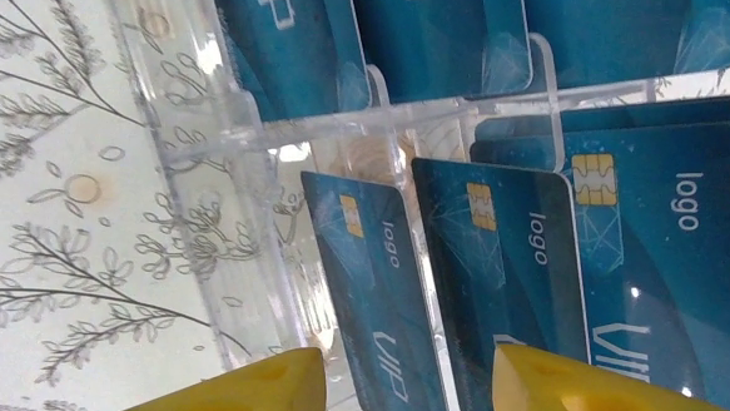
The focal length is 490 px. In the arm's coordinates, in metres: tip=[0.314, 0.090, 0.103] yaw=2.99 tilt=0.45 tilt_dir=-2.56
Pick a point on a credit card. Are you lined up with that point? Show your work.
Credit card: at (674, 297)
Where the gripper would land: (354, 293)
Error right in the picture ≈ 0.054 m
Error up in the picture ≈ 0.010 m
Picture right, in the arm's axes = (cos(yaw), sin(yaw)) = (cos(2.99), sin(2.99)) = (-0.989, 0.151)
Picture up, in the arm's axes = (-sin(yaw), cos(yaw)) = (-0.151, -0.989)
Move = error right · picture right + error up · picture up = 0.054 · (-0.989, 0.151) + 0.010 · (-0.151, -0.989) = (-0.055, -0.002) m
Target = tip + move = (0.314, 0.090) + (-0.055, -0.002) = (0.259, 0.088) m
Length of the move = √((-0.055)² + (-0.002)²) = 0.055 m
Lined up (within 0.02 m)? 0.055 ≥ 0.02, so no
